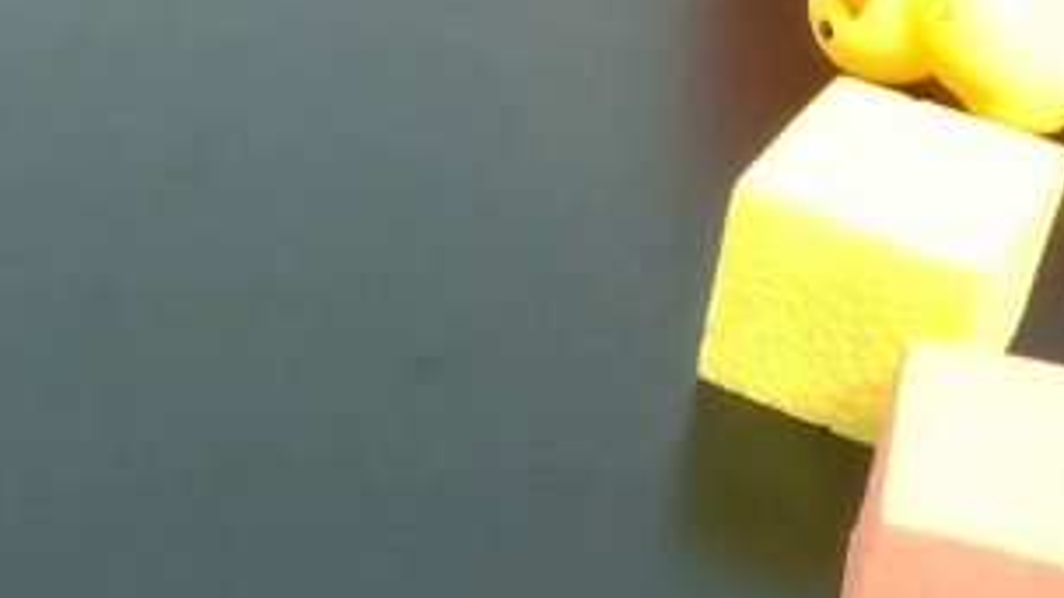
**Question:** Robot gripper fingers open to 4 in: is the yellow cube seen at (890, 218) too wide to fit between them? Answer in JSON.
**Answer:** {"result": false}

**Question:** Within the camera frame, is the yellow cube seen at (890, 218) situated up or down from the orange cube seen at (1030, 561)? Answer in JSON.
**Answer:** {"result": "up"}

